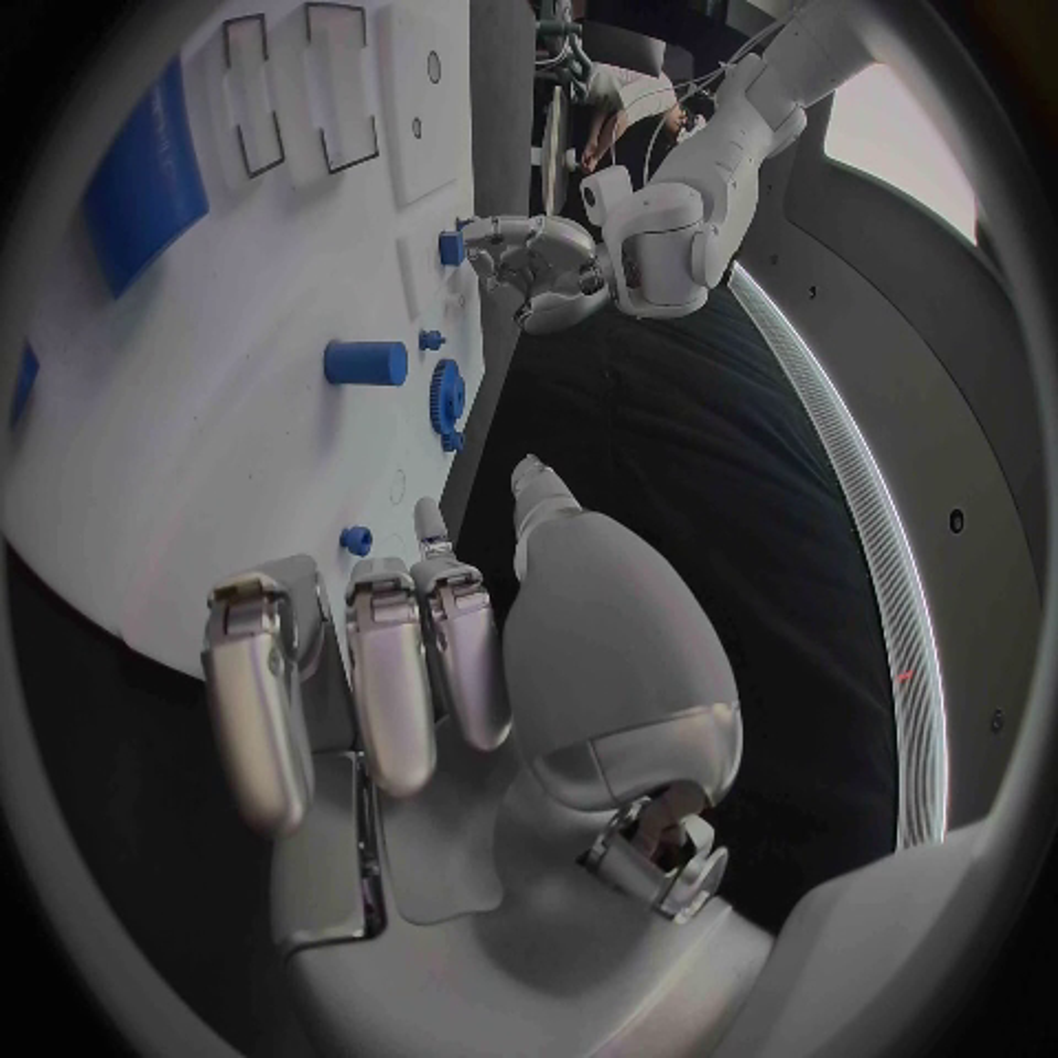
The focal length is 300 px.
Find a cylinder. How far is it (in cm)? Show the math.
Position in the image: (342, 362)
Endpoints: (365, 342), (365, 384)
Size in the image = 384 − 342 = 42 px
Physical size ≈ 1.5 cm
Distance from the camera = focal length × physical size ÷ size in the image = 300 × 1.5 ÷ 42 = 10.7 cm
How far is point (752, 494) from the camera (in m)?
0.897
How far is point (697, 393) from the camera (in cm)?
113.4
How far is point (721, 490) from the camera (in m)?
0.891
